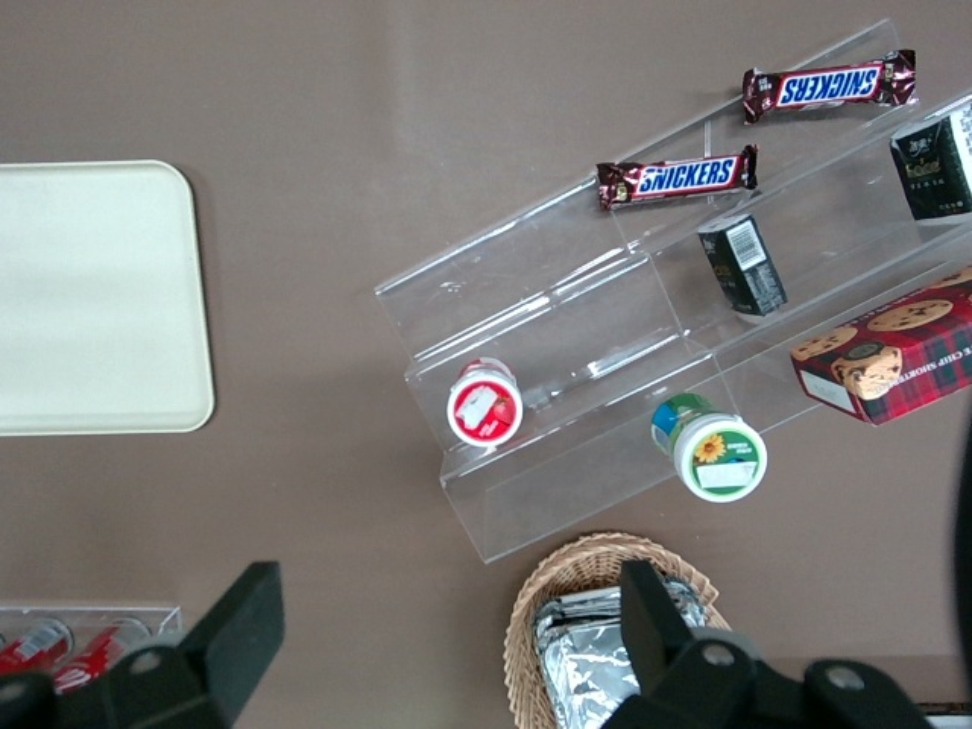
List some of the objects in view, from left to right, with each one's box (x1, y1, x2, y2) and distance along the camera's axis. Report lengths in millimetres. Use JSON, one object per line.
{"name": "clear plastic tiered shelf", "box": [377, 97, 972, 562], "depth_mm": 561}
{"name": "white jar with red lid", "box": [447, 357, 524, 448], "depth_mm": 409}
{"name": "wicker basket", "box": [504, 533, 729, 729], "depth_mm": 587}
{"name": "silver foil package", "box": [535, 577, 708, 729], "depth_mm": 525}
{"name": "brown candy bar", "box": [597, 144, 758, 210], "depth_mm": 503}
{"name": "white tub with green label", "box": [652, 393, 767, 503], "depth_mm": 353}
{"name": "small black box", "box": [699, 216, 787, 316], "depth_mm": 425}

